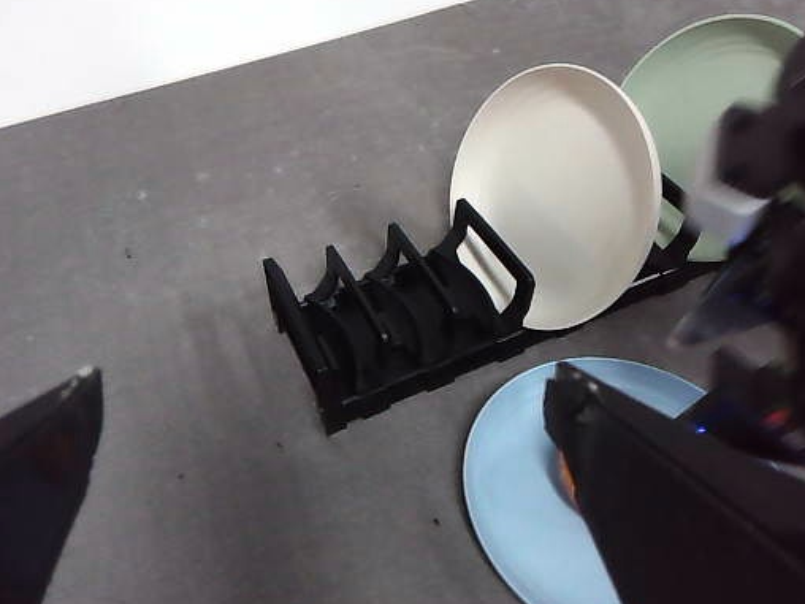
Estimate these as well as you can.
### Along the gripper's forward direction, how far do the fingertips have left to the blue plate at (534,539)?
25.3 cm.

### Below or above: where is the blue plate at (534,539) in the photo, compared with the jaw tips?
Below.

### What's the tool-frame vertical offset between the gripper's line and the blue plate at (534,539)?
Down by 26.8 cm.

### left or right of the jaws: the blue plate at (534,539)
Right.

